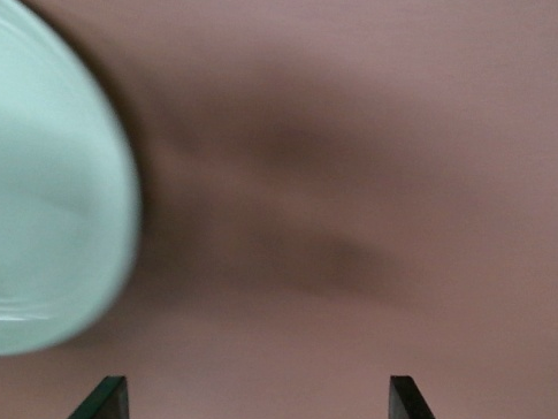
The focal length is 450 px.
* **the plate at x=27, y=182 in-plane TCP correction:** Left 0.123 m / up 0.074 m
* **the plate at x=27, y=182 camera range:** 0.227 m
